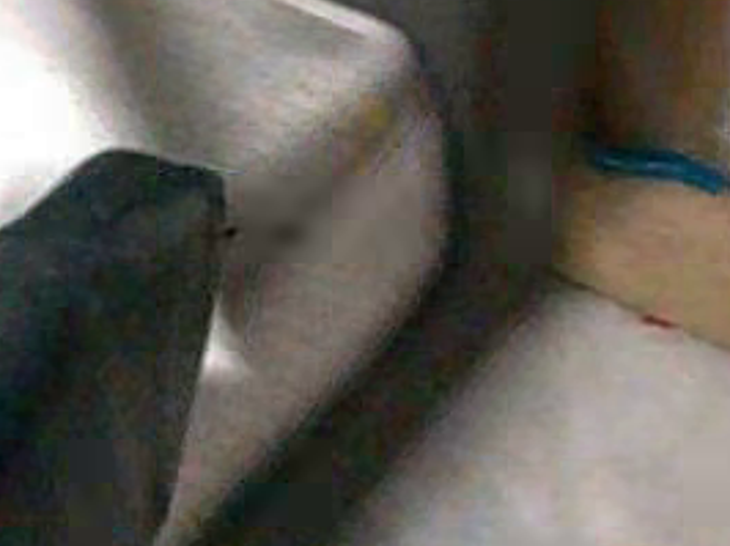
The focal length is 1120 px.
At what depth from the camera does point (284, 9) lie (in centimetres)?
83.6

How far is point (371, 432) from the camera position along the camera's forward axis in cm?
91.4

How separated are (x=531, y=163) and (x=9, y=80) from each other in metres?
0.50

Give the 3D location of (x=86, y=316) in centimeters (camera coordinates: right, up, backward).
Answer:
(-1.7, -0.2, -7.4)

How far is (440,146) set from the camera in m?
0.82

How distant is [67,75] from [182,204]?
49.3 cm

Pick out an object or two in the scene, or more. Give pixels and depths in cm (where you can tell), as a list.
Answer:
- bed (259, 91): 76.4 cm
- brown cardboard box (728, 256)

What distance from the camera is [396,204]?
2.610ft

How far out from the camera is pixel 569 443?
1051 millimetres

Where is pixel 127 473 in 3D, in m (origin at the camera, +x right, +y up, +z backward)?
(-0.016, -0.014, -0.084)

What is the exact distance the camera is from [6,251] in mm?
76

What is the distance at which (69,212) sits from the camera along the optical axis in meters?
0.08

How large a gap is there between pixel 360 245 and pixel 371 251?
20mm

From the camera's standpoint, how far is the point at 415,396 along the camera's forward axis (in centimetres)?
95.5
